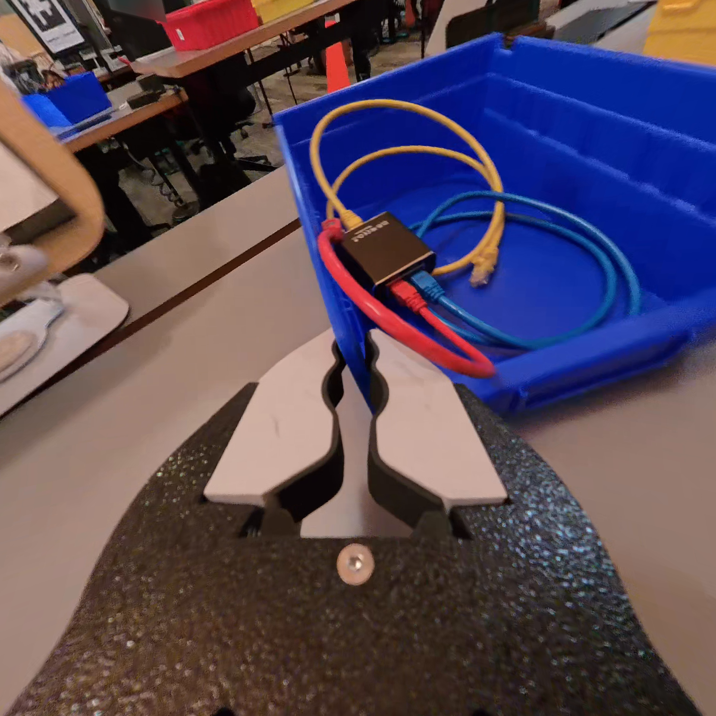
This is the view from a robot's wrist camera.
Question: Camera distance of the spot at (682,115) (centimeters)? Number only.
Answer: 16.2

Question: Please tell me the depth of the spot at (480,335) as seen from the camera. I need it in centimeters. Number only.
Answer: 19.5

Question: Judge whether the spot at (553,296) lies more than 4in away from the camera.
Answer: yes

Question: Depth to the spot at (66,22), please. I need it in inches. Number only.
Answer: 56.3

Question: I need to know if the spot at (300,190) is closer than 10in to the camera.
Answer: yes

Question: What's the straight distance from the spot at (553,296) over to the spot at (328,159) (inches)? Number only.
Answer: 9.2

